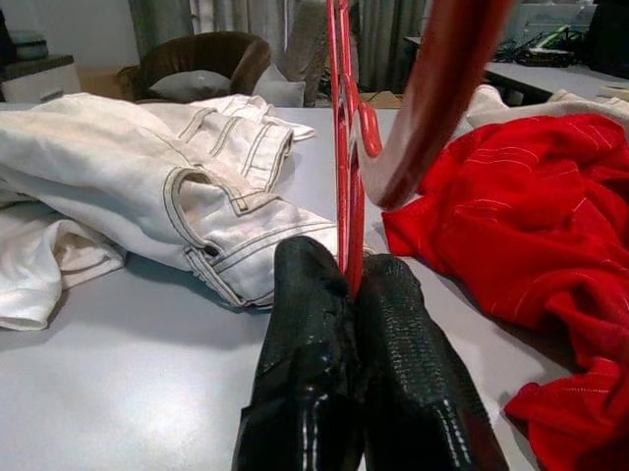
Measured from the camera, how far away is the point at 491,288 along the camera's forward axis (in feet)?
0.83

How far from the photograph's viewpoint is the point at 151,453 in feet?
0.58

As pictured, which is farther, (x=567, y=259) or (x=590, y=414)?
(x=567, y=259)

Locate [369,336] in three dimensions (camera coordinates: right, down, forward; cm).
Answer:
(1.0, 1.8, 6.9)

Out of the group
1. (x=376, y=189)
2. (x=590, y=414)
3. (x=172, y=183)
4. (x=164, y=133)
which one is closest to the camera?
(x=376, y=189)

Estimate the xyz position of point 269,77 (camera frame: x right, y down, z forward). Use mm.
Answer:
(-152, -563, 1419)

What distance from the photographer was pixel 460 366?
0.06 m

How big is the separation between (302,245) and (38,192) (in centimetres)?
25.4

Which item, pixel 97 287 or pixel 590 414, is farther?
pixel 97 287

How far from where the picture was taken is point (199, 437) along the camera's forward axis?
0.608 feet

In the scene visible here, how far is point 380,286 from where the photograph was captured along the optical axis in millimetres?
77

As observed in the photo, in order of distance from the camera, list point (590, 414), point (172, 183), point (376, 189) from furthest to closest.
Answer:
1. point (172, 183)
2. point (590, 414)
3. point (376, 189)

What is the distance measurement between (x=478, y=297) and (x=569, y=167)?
0.443 ft

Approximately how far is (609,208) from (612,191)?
23 millimetres

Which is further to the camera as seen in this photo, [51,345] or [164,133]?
[164,133]

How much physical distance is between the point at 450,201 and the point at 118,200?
23.9cm

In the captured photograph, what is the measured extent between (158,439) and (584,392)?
7.66 inches

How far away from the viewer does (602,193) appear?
0.30 meters

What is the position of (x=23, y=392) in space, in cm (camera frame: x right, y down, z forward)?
(-14.8, 8.1, 20.3)

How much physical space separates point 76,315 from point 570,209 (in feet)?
1.09

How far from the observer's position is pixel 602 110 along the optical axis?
0.41 m

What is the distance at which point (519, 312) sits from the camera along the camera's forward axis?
9.33 inches

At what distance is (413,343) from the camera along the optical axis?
0.06m
